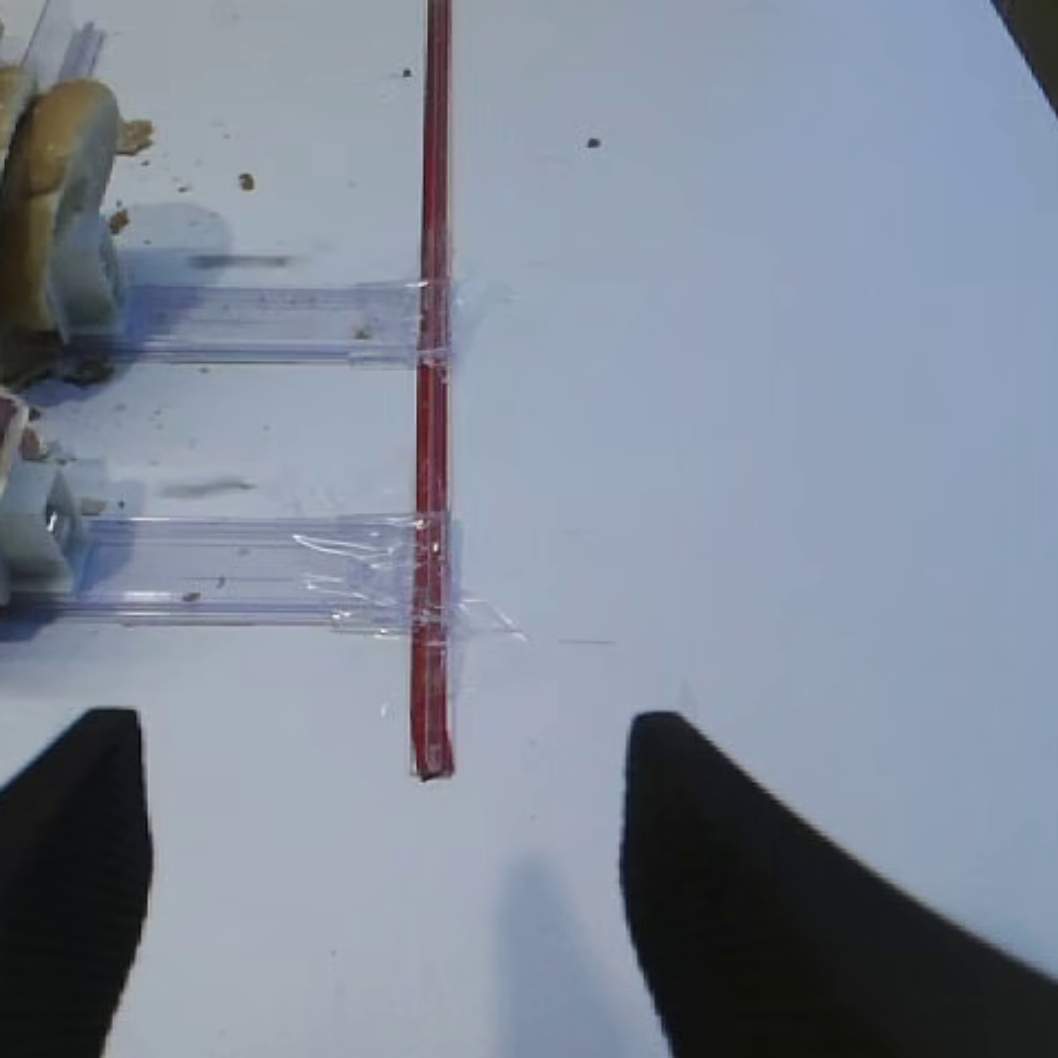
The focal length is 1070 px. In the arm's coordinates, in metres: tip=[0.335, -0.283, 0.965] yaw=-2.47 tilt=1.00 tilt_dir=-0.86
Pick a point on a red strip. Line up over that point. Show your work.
Red strip: at (433, 748)
Spot straight below the gripper: (422, 1049)
Offset right in the image ≈ 0.005 m
Offset up in the image ≈ 0.075 m
Image right, in the arm's axes = (cos(yaw), sin(yaw)) = (cos(-2.47), sin(-2.47)) = (-0.783, -0.622)
Image up, in the arm's axes = (-sin(yaw), cos(yaw)) = (0.622, -0.783)
Move = offset right × image right + offset up × image up = 0.005 × (-0.783, -0.622) + 0.075 × (0.622, -0.783) = (0.043, -0.062) m
New position = tip + move = (0.335, -0.283) + (0.043, -0.062) = (0.378, -0.345) m
Length of the move = √(0.043² + (-0.062)²) = 0.075 m
Lined up before moving (within 0.02 m)? 0.075 ≥ 0.02, so no
